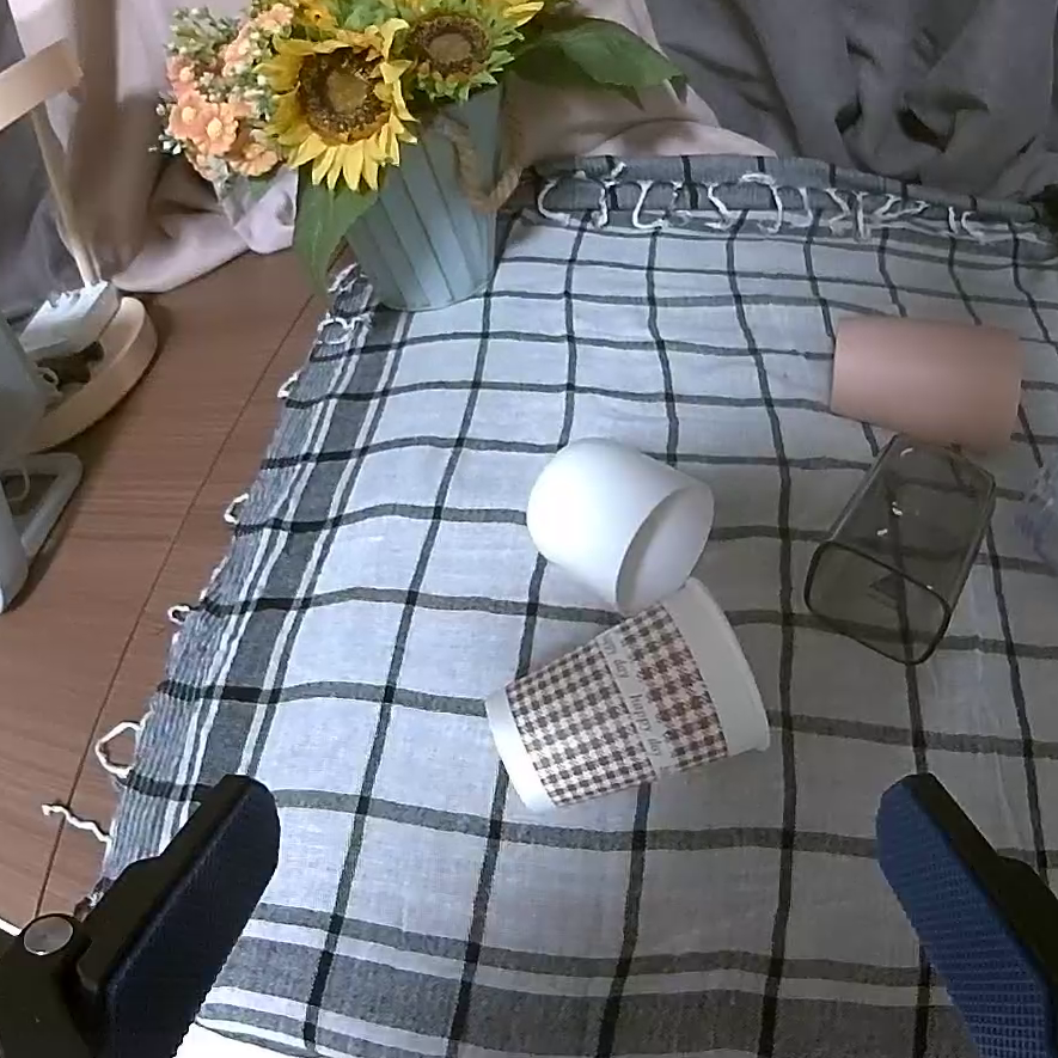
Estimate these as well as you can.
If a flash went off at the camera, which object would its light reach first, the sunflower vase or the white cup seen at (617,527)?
The white cup.
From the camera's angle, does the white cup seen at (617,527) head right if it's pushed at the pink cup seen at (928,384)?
Yes.
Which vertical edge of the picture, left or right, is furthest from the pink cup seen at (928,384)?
Left.
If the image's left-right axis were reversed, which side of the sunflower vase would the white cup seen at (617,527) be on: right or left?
Left.
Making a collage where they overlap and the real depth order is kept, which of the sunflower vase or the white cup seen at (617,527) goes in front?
The white cup.
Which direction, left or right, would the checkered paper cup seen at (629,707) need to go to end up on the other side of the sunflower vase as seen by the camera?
Left.
